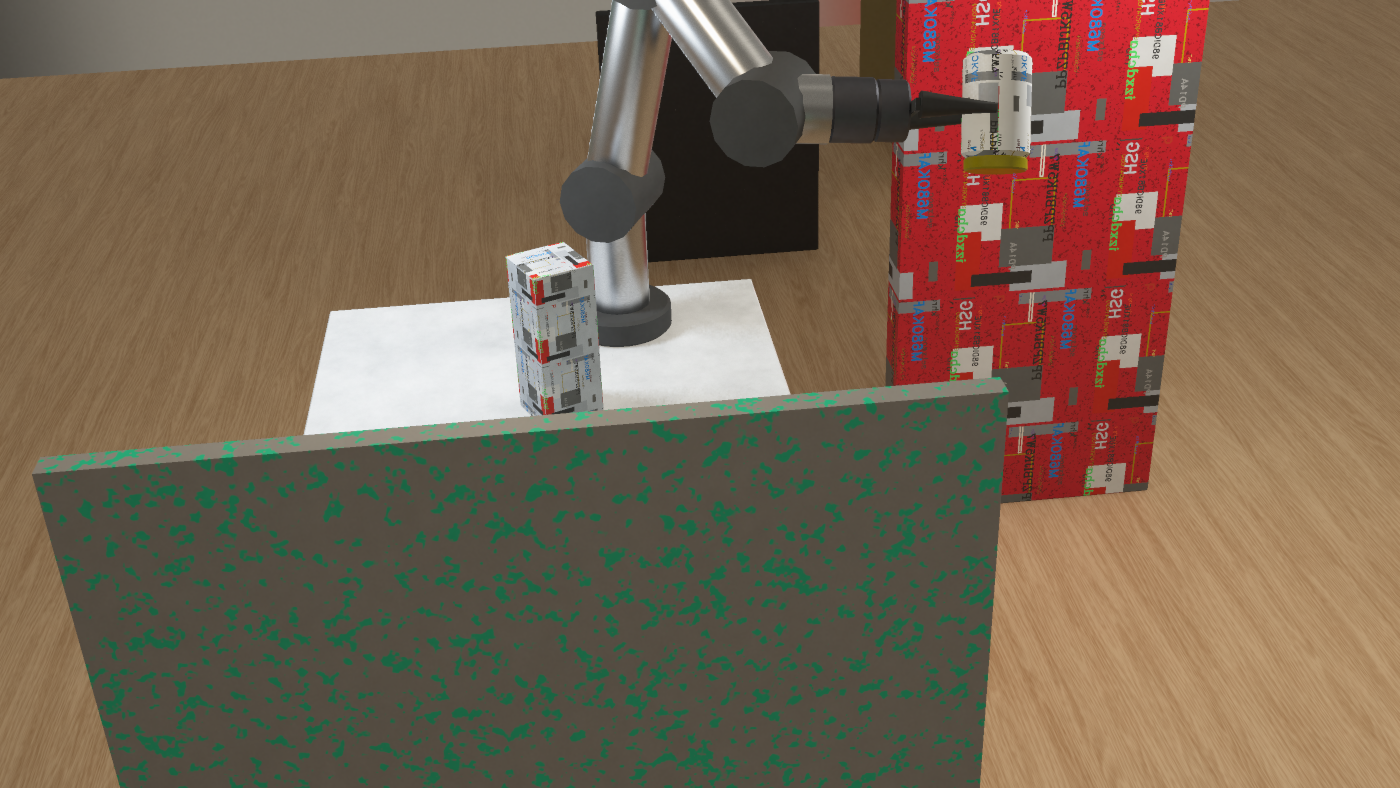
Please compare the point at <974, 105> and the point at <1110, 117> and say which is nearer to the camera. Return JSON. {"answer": "point at <974, 105>"}
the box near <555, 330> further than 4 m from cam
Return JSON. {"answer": false}
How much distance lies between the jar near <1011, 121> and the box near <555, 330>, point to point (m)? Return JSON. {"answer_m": 0.57}
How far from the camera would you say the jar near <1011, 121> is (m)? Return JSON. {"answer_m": 1.75}
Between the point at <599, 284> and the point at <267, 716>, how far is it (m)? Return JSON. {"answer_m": 1.04}
